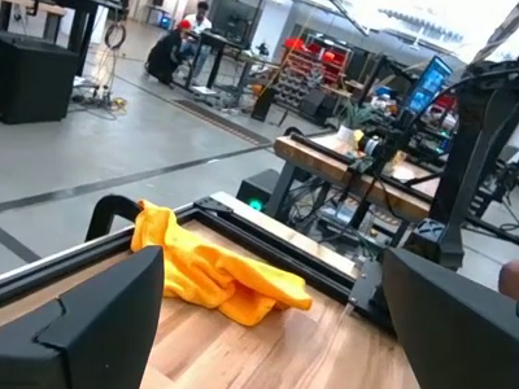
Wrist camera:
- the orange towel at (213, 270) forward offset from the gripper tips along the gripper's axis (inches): 15.2
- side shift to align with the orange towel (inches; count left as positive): 2.0
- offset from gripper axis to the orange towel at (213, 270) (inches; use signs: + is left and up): 2.0, -8.8
